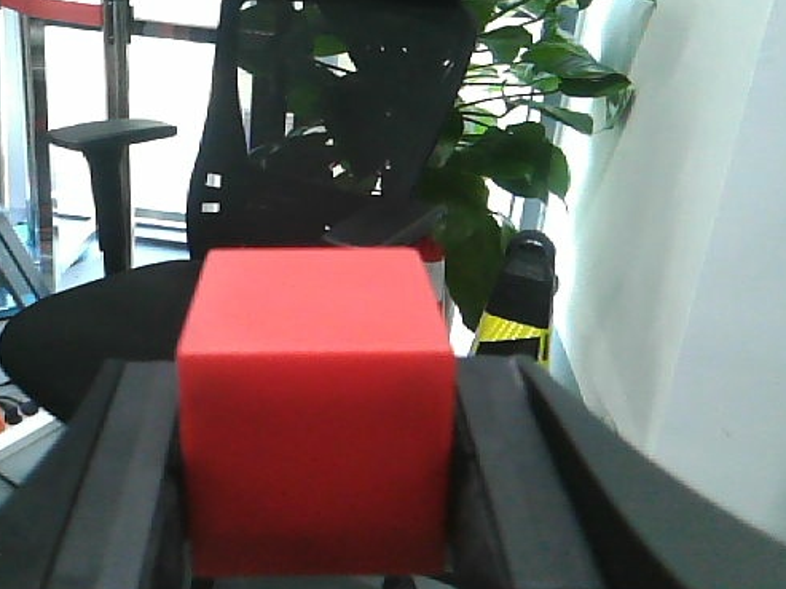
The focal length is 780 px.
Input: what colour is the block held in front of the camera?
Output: bright red
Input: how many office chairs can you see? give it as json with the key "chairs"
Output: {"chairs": 1}
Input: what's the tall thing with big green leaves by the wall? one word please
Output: plant
Input: Set the gripper width for the magnetic block near (x=318, y=399): how wide is it in inches?
Output: 1.2
